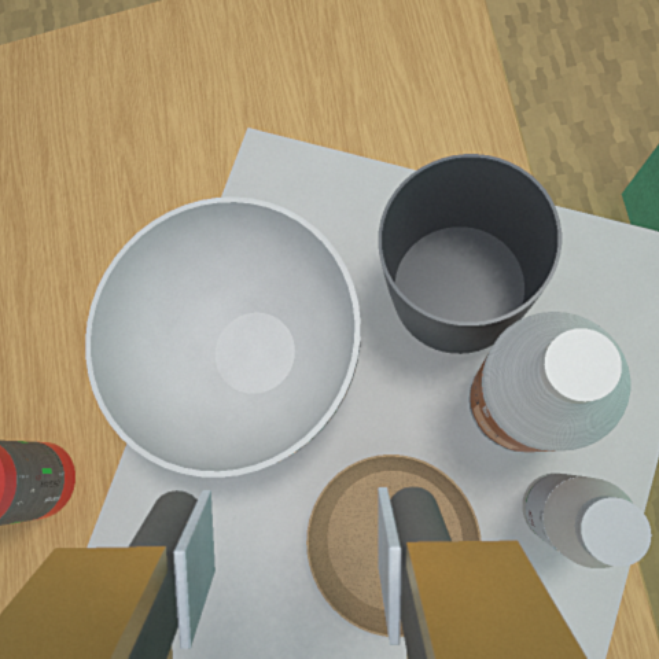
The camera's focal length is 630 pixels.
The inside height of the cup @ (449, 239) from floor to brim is 0.106 meters.
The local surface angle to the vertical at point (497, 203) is 1°.
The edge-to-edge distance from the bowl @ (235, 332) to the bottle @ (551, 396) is 0.070 meters.
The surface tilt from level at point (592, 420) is 59°.
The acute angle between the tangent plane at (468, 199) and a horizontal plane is 89°.
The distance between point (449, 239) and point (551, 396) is 0.201 meters.
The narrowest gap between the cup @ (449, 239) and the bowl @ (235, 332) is 0.019 meters.
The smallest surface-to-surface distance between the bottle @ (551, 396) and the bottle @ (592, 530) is 0.016 meters.
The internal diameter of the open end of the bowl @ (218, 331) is 0.166 meters.
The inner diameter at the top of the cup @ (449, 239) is 0.094 meters.
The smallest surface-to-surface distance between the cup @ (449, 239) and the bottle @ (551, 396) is 0.005 meters.
